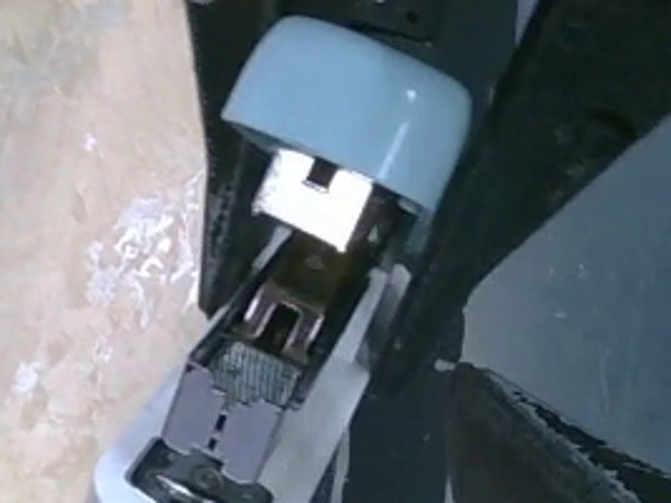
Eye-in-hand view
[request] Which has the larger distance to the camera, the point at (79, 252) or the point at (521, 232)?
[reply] The point at (79, 252)
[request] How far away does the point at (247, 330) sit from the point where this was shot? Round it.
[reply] 16 cm
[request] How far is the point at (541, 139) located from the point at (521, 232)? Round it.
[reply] 2 cm
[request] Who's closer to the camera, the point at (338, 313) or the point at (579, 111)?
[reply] The point at (579, 111)
